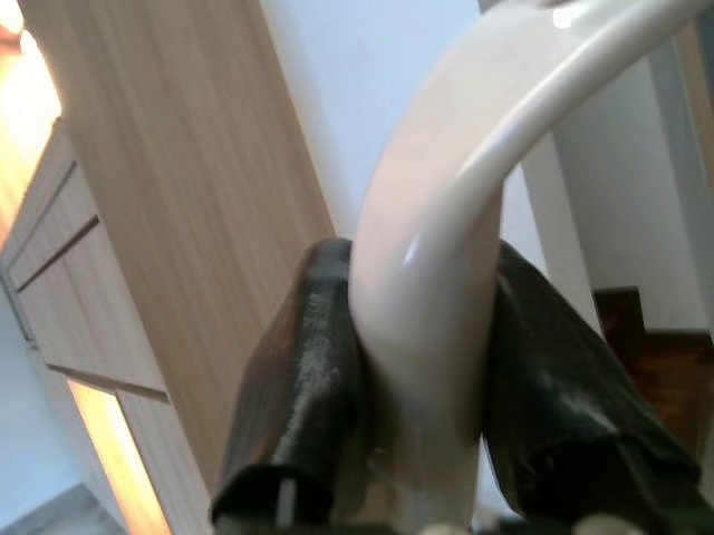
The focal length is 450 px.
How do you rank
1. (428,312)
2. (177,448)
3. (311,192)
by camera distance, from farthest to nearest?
1. (311,192)
2. (177,448)
3. (428,312)

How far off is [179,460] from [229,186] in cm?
52.8

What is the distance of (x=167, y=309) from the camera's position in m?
0.794

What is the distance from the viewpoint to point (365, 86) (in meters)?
0.870

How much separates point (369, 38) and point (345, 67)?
0.281ft

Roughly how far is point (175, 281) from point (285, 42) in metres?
0.574

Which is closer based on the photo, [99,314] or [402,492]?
[402,492]

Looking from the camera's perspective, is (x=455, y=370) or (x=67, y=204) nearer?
(x=455, y=370)

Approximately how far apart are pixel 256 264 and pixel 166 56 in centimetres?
43.1

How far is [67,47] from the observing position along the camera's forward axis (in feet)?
2.545

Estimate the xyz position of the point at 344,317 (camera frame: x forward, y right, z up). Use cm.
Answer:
(6.5, -0.2, -0.8)

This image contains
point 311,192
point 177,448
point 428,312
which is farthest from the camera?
point 311,192

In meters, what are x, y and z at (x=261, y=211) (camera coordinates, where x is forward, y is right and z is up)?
(0.936, -0.200, 0.099)

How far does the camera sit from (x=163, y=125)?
84.1 centimetres

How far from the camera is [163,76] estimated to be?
2.797 feet

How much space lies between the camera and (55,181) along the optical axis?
0.877m

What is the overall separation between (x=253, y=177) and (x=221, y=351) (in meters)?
0.357

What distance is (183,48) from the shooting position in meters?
0.882

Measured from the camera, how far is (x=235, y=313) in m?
0.861

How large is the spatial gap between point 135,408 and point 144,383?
14.9 centimetres

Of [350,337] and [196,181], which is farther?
[196,181]

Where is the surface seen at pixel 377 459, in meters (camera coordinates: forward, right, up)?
(0.071, 0.003, -0.032)

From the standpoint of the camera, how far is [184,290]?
818mm
